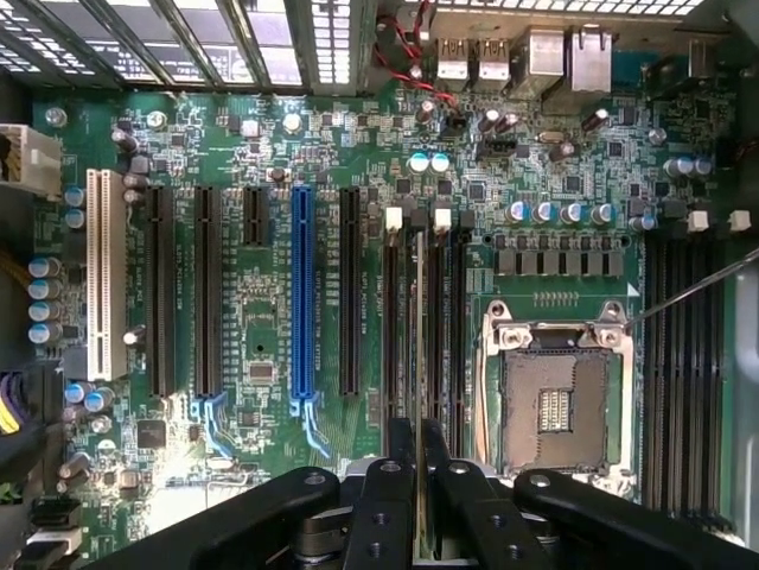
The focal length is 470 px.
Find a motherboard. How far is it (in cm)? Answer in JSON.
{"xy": [297, 272], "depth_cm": 20.0}
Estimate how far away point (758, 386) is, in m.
0.216
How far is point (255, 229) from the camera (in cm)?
19.7
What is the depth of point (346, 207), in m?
0.202
